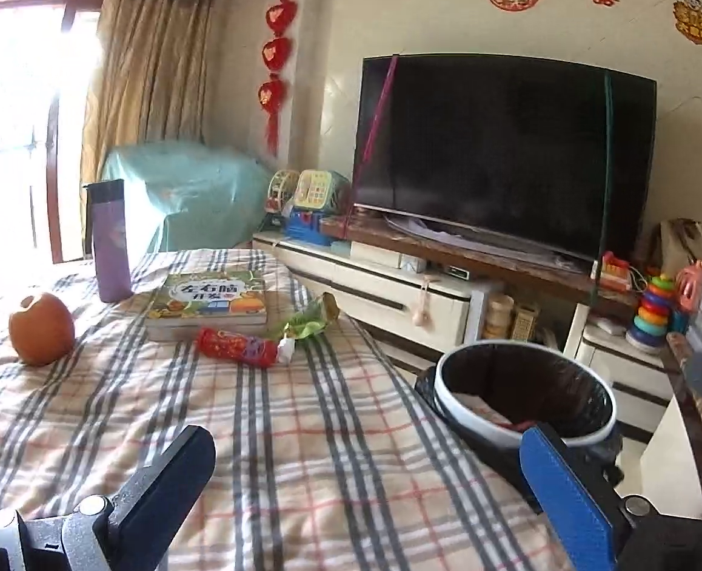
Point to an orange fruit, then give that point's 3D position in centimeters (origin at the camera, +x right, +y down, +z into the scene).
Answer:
[42,326], at (-36.2, 3.6, 32.6)

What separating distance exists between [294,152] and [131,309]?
5.646 ft

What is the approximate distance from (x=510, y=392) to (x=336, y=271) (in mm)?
1180

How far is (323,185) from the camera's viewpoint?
1.717m

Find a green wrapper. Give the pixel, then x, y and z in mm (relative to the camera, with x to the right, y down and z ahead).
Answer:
(309,321), at (-52, 44, 461)

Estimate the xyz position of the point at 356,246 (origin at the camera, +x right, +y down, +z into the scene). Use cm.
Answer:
(2.0, -16.0, 153.9)

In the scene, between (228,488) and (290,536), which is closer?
(290,536)

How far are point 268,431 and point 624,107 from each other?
4.433 ft

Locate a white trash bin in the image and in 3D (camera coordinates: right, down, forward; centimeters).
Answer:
(527, 395), at (22.6, 13.7, 42.6)

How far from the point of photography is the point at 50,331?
333mm

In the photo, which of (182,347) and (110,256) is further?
(110,256)

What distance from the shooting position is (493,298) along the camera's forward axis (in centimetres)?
123.4

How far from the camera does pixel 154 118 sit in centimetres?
217.2

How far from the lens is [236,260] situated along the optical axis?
28.14 inches

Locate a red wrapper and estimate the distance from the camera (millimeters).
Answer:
[239, 347], 385 millimeters

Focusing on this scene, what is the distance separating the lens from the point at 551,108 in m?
1.066

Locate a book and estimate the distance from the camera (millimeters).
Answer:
[209, 303], 477 millimeters

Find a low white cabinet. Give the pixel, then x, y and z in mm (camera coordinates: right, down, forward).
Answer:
(399, 291), at (181, 22, 1387)

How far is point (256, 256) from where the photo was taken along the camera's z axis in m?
0.751

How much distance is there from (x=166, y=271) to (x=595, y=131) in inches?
50.97

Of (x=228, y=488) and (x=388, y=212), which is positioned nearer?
(x=228, y=488)

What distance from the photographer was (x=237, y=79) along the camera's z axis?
2.307 meters

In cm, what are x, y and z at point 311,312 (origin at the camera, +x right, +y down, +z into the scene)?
(-5.1, 3.4, 47.9)
